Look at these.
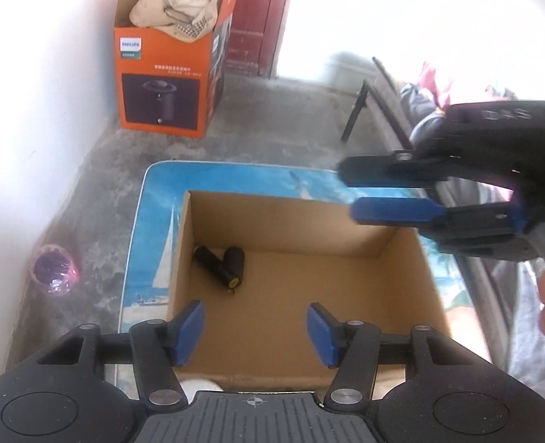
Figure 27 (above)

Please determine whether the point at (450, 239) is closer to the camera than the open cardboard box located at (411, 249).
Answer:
Yep.
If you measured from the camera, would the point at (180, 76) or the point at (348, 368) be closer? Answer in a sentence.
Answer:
Comparing the point at (180, 76) and the point at (348, 368), the smaller distance from the camera belongs to the point at (348, 368).
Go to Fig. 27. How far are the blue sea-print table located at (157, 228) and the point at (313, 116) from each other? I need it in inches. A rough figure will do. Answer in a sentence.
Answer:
In the real scene, the blue sea-print table located at (157, 228) and the point at (313, 116) are separated by 55 inches, point to point.
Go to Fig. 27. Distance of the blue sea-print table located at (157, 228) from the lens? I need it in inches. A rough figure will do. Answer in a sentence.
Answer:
The camera sees the blue sea-print table located at (157, 228) at a depth of 17 inches.
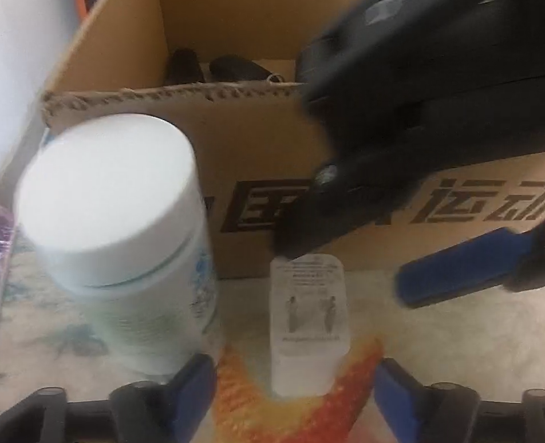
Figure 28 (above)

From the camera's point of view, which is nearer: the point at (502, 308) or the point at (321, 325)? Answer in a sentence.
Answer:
Between the point at (502, 308) and the point at (321, 325), the one that comes first in depth is the point at (321, 325).
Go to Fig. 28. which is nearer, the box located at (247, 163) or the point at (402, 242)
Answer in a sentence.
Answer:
Looking at the box located at (247, 163) and the point at (402, 242), what sits nearer the lens is the box located at (247, 163).
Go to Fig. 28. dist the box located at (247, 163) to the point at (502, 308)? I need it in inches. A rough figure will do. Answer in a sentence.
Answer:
The vector from the box located at (247, 163) to the point at (502, 308) has a length of 6 inches.
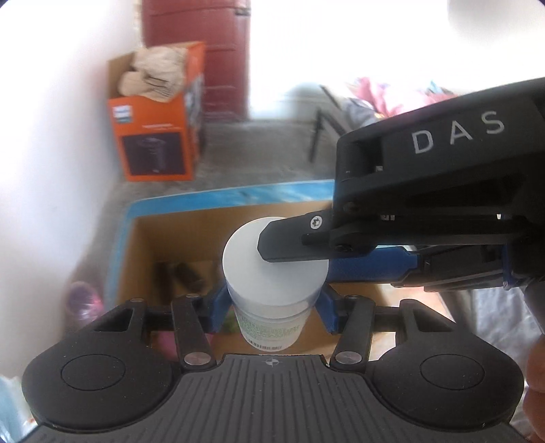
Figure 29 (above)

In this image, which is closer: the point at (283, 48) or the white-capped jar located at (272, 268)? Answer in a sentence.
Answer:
Comparing the point at (283, 48) and the white-capped jar located at (272, 268), the smaller distance from the camera belongs to the white-capped jar located at (272, 268).
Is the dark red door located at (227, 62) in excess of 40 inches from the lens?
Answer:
Yep.
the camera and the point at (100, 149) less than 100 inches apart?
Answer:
Yep.
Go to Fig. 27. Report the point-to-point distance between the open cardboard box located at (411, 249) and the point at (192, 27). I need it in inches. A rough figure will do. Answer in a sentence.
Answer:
The direct distance between the open cardboard box located at (411, 249) and the point at (192, 27) works out to 40 inches.
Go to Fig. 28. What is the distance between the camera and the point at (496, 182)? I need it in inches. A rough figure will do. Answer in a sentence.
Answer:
Relative to the camera, the point at (496, 182) sits at a depth of 6 inches.
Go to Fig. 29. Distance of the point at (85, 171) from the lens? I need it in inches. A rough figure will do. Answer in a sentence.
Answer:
Along the camera's viewing axis, the point at (85, 171) is 37 inches out.
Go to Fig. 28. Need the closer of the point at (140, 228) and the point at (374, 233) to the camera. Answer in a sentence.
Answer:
Comparing how far the point at (140, 228) and the point at (374, 233) are from the camera, the nearer is the point at (140, 228).
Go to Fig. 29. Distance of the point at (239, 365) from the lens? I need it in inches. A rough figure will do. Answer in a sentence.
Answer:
The distance between the lens and the point at (239, 365) is 2 inches.
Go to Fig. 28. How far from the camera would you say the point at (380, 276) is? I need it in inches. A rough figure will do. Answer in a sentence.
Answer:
The z-distance from the camera to the point at (380, 276) is 8 inches.
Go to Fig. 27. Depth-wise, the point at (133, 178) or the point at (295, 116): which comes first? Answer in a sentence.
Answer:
Of the point at (133, 178) and the point at (295, 116), nearest the camera position is the point at (133, 178).
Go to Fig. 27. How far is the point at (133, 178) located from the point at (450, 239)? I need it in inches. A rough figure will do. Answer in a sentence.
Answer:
Going straight from the point at (133, 178) to the point at (450, 239) covers 45 inches.
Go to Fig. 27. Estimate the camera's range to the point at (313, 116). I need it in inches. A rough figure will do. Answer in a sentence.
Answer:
The range from the camera to the point at (313, 116) is 65 inches.
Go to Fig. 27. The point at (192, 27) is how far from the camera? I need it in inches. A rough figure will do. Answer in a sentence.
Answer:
The camera sees the point at (192, 27) at a depth of 36 inches.
